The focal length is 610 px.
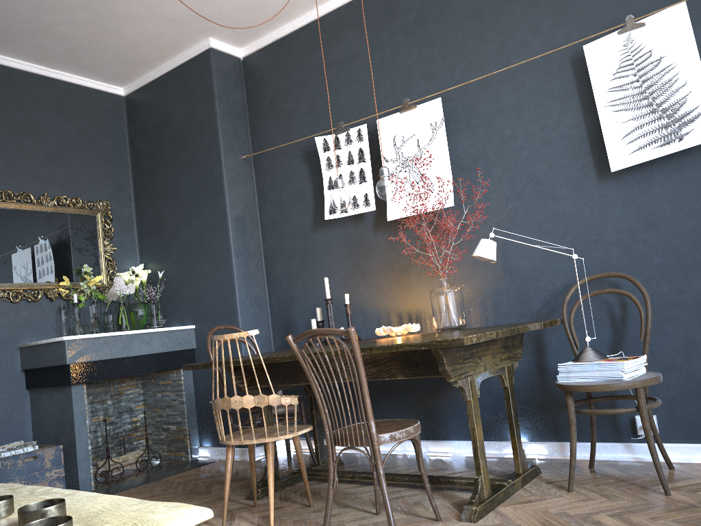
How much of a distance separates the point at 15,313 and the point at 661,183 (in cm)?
401

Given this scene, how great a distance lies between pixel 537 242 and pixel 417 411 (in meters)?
1.26

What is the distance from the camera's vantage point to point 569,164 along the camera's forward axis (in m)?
3.17

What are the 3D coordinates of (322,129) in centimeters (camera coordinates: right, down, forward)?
(-20, -99, 417)

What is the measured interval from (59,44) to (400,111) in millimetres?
2463

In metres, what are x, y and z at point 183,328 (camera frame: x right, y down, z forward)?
(-1.22, 0.41, 4.43)

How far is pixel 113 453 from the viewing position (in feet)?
14.7

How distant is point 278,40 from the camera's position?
14.5 feet

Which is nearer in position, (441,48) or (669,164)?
(669,164)

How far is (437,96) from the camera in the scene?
3634 mm

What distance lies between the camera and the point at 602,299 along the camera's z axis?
3.07 meters

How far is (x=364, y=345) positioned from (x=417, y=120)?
1.61 metres

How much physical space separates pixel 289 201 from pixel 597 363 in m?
2.47

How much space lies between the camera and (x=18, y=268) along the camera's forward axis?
415cm

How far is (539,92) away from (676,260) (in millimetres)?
1121

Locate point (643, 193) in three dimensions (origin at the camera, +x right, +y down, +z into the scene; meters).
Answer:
(1.42, -0.39, 2.95)

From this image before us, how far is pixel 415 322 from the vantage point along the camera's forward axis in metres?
3.73

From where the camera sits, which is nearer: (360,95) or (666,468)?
(666,468)

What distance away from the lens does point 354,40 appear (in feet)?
13.1

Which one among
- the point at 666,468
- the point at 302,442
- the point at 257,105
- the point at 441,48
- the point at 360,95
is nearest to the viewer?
the point at 666,468

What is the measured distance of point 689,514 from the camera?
2.16m

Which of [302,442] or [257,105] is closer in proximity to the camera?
[302,442]

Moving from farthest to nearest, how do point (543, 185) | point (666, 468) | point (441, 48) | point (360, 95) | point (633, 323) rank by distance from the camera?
point (360, 95) > point (441, 48) > point (543, 185) > point (633, 323) > point (666, 468)
